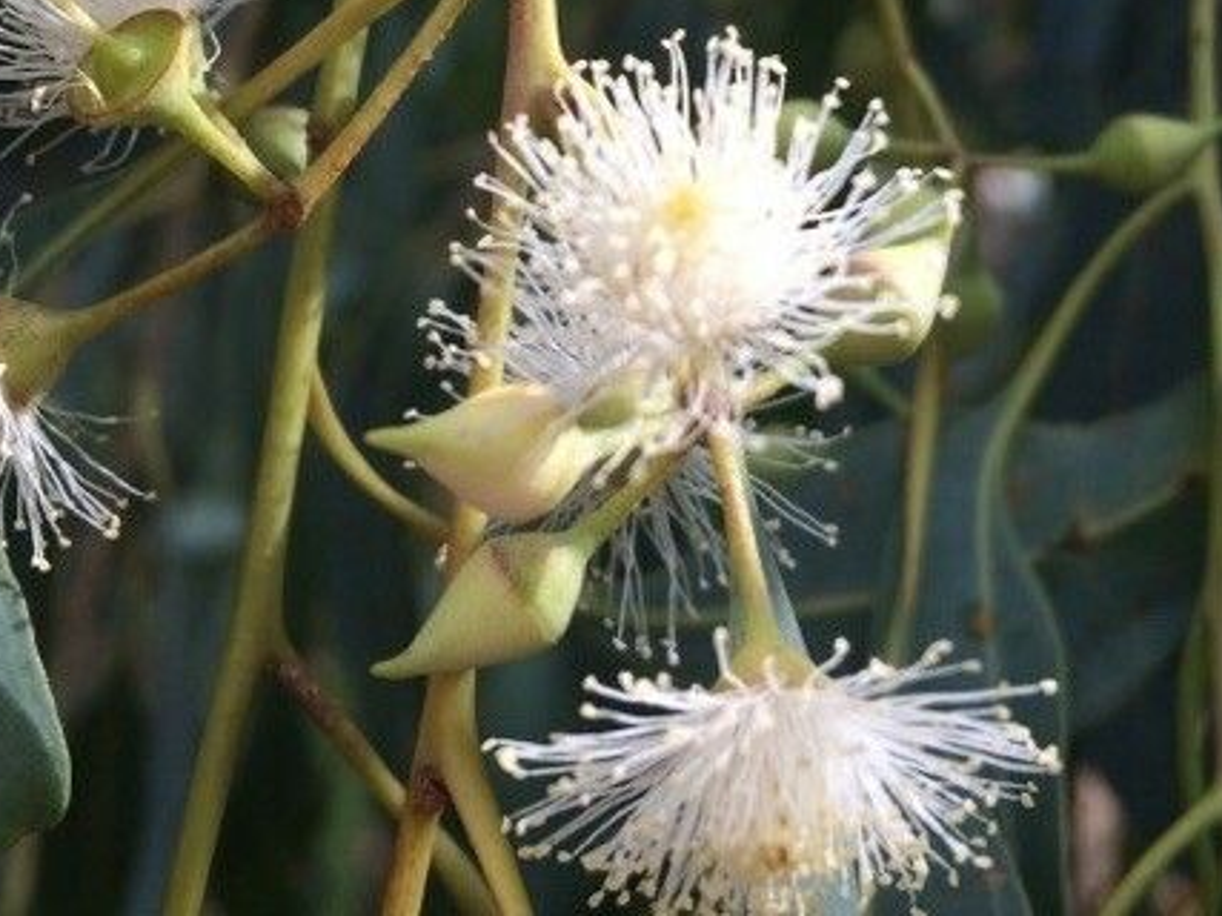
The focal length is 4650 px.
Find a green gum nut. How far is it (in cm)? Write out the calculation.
Position in the image: (499, 450)
Edge pixels: (367, 439), (596, 459)
Span in pixels = √((596 - 367)² + (459 - 439)²) = 230 px
Actual span ≈ 1.3 cm
Depth = focal length · actual span / span in pixels = 4650 · 1.3 / 230 = 26.3 cm
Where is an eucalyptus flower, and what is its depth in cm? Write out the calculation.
Position in the image: (779, 782)
Edge pixels: (516, 817), (1054, 759)
Span in pixels = √((1054 - 516)² + (817 - 759)²) = 541 px
Actual span ≈ 3.1 cm
Depth = focal length · actual span / span in pixels = 4650 · 3.1 / 541 = 26.6 cm
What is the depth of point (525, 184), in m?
0.272
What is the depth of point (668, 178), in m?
0.271
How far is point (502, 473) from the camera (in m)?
0.256
